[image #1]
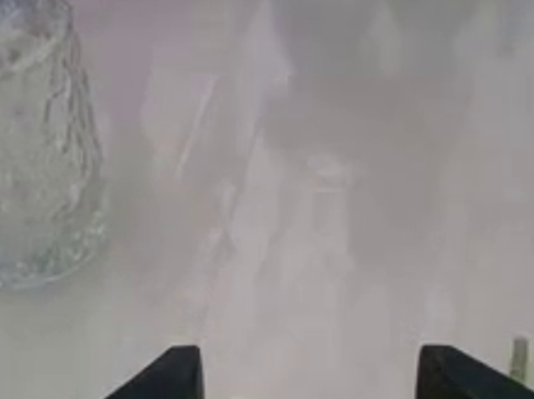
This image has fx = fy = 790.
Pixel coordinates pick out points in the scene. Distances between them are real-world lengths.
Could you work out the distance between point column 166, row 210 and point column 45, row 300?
Approx. 58 millimetres.
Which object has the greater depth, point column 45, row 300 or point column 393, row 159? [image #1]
Point column 393, row 159.
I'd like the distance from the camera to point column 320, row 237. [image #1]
Approx. 283 millimetres.
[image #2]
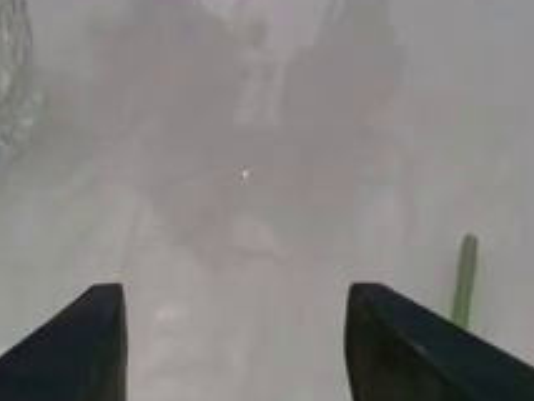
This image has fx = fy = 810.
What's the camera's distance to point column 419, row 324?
Approx. 94 millimetres.
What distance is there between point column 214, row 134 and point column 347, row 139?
Approx. 45 millimetres.
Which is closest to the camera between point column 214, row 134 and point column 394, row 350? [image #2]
Point column 394, row 350.
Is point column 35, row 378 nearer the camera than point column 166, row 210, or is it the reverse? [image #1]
Point column 35, row 378.
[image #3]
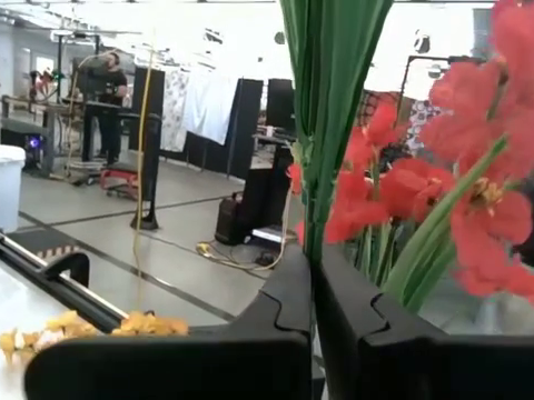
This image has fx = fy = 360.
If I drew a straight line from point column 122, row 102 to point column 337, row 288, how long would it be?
Approx. 4089 millimetres.
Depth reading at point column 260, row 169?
Approx. 3026 millimetres.
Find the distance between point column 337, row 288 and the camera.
Approx. 76 millimetres.
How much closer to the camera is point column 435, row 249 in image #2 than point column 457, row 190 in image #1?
52 millimetres.
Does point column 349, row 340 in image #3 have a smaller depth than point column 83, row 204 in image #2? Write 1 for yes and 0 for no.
1
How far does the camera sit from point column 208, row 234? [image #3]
Approx. 3143 millimetres.
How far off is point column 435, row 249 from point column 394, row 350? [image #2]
Approx. 162 millimetres.
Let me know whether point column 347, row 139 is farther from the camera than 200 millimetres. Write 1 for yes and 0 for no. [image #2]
1
